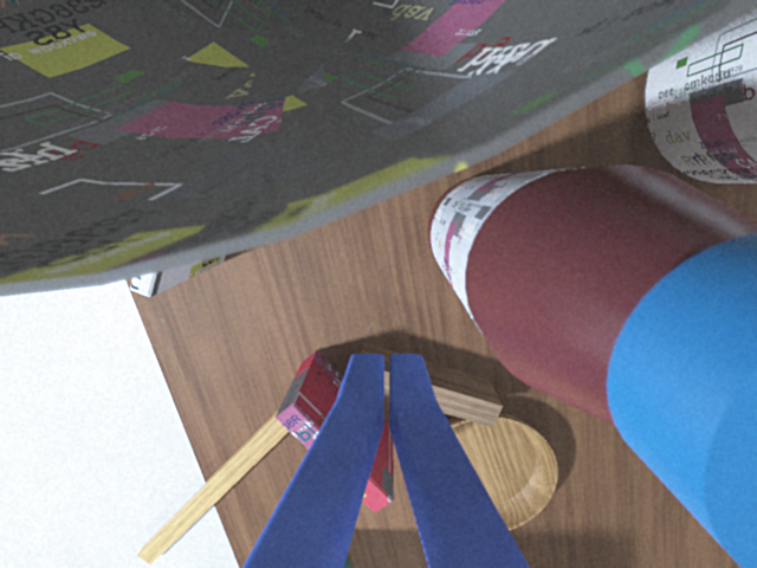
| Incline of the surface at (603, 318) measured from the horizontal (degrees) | 71 |
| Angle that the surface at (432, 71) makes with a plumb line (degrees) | 27 |
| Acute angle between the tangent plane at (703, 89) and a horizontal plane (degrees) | 90 |
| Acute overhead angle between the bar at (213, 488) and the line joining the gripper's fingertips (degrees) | 47 |
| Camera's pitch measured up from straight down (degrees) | 15 |
